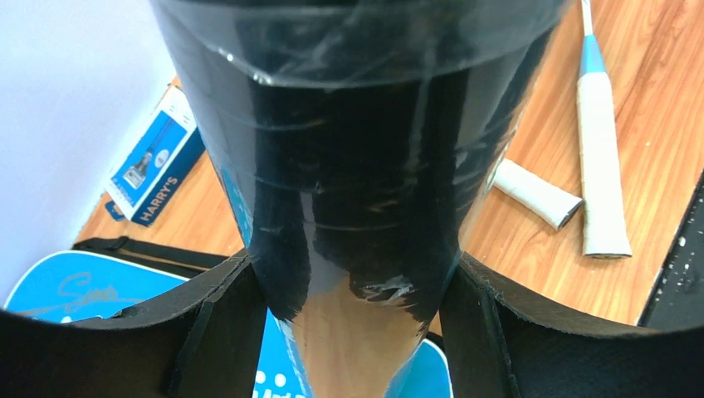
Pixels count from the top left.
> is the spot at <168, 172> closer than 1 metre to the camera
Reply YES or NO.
YES
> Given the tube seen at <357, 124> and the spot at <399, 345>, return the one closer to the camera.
The tube seen at <357, 124> is in front.
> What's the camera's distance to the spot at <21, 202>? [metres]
That's 0.537 metres.
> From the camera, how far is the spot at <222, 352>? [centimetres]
8.7 centimetres.
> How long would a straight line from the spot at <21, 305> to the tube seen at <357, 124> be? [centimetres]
About 73.5 centimetres.
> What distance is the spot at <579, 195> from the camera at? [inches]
Roughly 12.0 inches.
